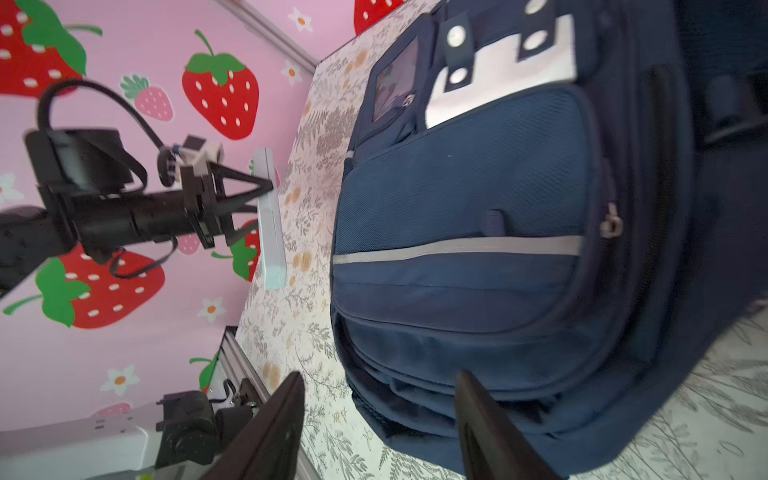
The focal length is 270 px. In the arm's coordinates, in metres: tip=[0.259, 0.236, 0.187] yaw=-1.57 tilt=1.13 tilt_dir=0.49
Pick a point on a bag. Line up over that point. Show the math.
Bag: at (537, 252)
Going straight down, the gripper lands at: (489, 381)
Offset right in the image: about 0.044 m
Offset up in the image: about 0.056 m
Image right, in the arm's axes = (cos(yaw), sin(yaw)) = (cos(-1.57), sin(-1.57)) = (0.001, -1.000)
Image up, in the arm's axes = (-sin(yaw), cos(yaw)) = (1.000, 0.001)
Move = offset right * image right + offset up * image up = 0.044 * (0.001, -1.000) + 0.056 * (1.000, 0.001) = (0.056, -0.044) m
Goal = tip + move = (0.259, 0.236) + (0.056, -0.044) = (0.315, 0.192) m
Length of the move = sqrt(0.056^2 + (-0.044)^2) = 0.071 m
Lined up to begin with (within 0.02 m)? 0.071 >= 0.02, so no
